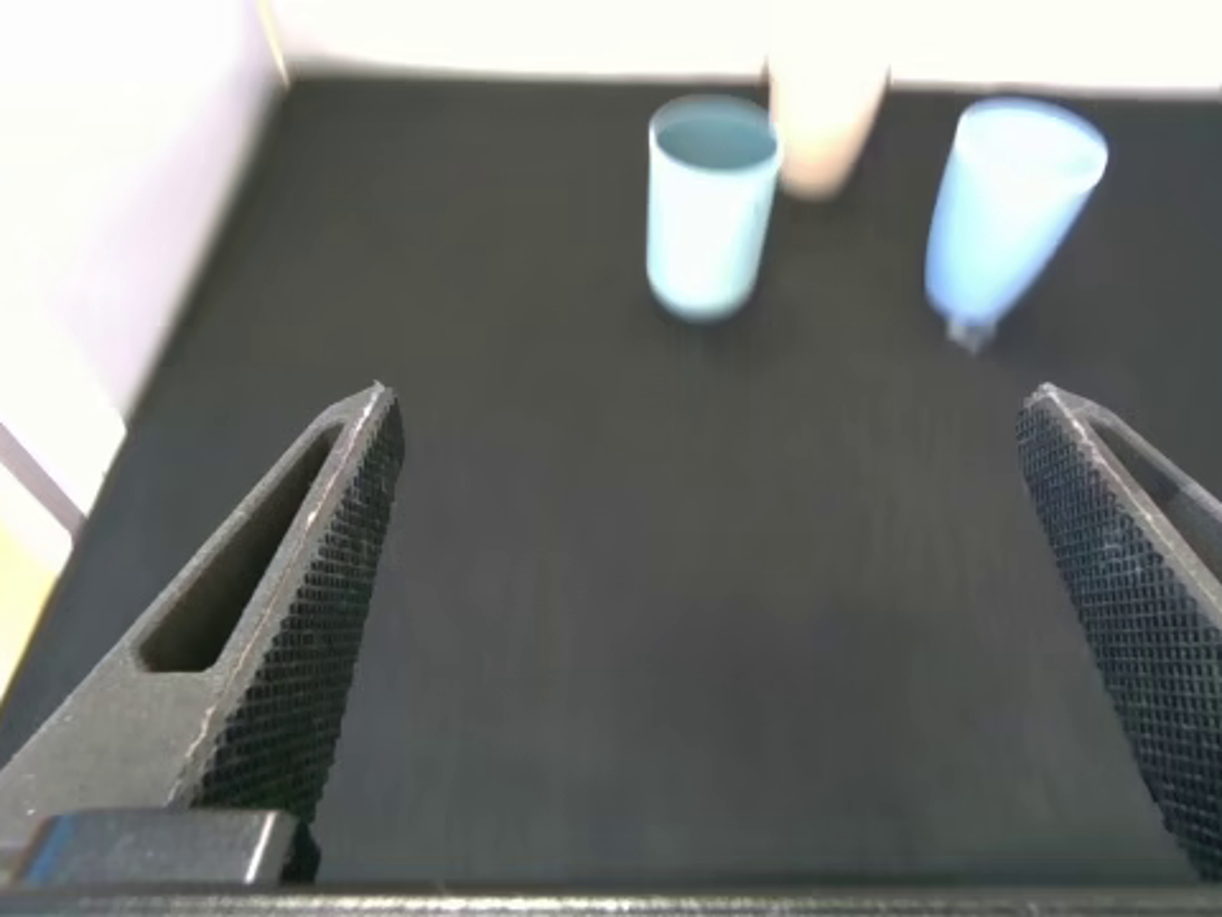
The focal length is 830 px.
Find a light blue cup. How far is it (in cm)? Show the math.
Position in the image: (1006, 207)
Opposite edges: (940, 185), (1052, 250)
Span in pixels = √((1052 - 940)² + (250 - 185)²) = 129 px
Real span ≈ 6.9 cm
Distance = focal length × real span / span in pixels = 830 × 6.9 / 129 = 44.4 cm
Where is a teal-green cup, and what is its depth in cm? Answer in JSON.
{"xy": [711, 207], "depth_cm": 43.6}
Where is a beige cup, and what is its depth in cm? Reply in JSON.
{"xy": [828, 123], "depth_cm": 53.2}
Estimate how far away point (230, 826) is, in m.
0.064
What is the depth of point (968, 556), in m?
0.395
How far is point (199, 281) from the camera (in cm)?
51.0
